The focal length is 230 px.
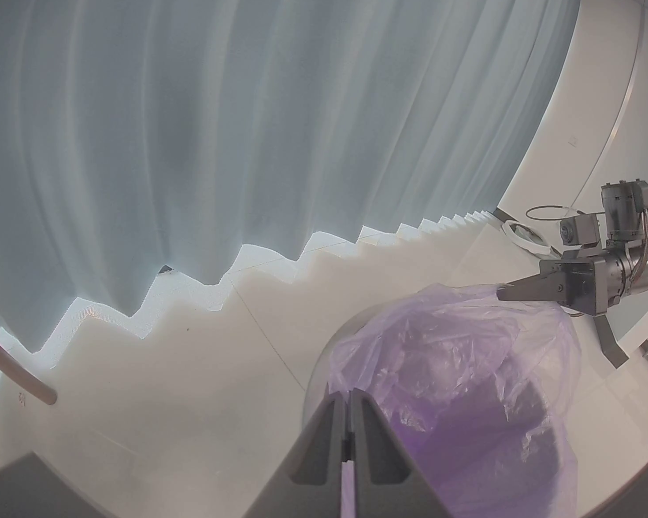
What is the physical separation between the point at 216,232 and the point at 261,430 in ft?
1.05

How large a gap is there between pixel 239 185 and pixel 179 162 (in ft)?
0.45

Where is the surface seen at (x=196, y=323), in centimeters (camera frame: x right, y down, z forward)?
(-24.1, 11.7, 38.7)

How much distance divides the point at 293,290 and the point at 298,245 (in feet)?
0.34

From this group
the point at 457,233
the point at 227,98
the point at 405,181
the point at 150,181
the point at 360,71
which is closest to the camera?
the point at 227,98

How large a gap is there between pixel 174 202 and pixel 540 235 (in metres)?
2.34

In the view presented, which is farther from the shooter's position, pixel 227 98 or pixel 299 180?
pixel 299 180

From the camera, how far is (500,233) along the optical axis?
4.590 ft

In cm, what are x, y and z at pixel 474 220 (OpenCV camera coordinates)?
(107.0, -29.7, 142.4)

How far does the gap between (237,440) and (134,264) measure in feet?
1.05

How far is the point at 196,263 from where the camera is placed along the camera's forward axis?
393mm

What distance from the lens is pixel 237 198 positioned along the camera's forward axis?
1.426 feet

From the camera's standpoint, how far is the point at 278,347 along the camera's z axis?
15.35 inches

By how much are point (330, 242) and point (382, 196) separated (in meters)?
0.22

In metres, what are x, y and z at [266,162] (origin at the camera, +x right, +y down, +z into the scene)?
(-0.115, -0.190, 0.428)

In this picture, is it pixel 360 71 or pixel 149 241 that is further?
pixel 360 71

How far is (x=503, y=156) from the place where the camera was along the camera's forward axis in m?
1.08

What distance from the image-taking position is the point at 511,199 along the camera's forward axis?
161.8 cm

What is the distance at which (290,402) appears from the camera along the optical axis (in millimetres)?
314

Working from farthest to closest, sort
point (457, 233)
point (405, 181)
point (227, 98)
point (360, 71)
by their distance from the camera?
point (457, 233) → point (405, 181) → point (360, 71) → point (227, 98)

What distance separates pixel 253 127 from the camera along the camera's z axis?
0.38 m

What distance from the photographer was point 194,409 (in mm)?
270

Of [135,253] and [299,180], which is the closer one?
[135,253]
